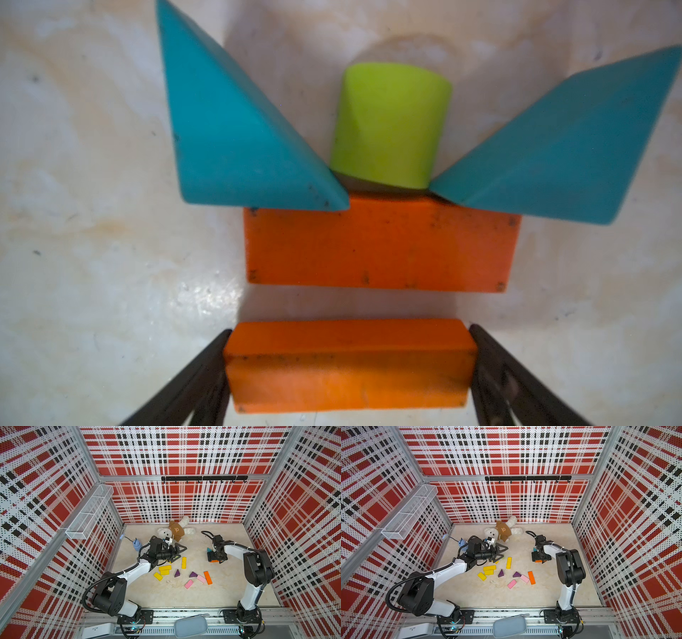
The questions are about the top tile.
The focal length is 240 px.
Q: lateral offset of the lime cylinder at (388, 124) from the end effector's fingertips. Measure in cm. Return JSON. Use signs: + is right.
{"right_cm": 1.3}
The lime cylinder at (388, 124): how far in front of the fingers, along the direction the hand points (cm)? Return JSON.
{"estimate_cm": 0.9}
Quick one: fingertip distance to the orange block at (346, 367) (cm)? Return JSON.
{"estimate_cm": 1.1}
